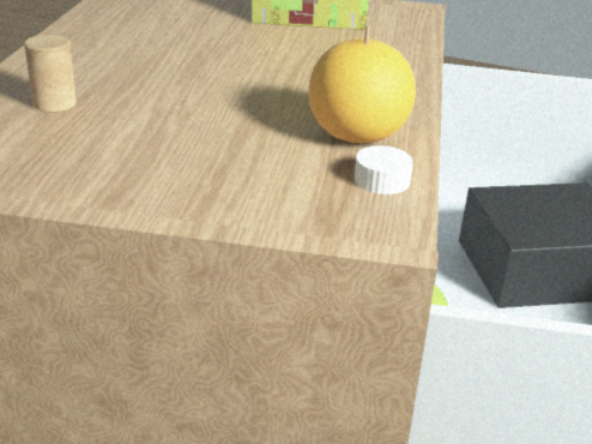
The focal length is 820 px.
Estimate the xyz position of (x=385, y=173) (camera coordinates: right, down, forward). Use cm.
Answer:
(4.6, -2.5, 42.0)

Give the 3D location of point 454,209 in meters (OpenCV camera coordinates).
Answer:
(0.140, -0.011, 0.720)

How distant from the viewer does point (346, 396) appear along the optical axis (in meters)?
0.417

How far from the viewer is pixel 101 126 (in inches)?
18.80

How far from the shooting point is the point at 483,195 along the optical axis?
637 millimetres

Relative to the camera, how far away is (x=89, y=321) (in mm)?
418

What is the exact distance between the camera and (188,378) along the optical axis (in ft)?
1.403

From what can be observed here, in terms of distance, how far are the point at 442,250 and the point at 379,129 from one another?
0.237 meters

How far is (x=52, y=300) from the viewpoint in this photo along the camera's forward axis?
1.361 feet

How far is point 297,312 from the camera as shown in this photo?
394 mm

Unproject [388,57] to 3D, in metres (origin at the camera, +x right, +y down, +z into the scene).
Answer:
(0.050, -0.089, 0.447)

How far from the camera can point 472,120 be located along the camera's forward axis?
2.388 feet

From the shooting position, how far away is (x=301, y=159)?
45.5cm
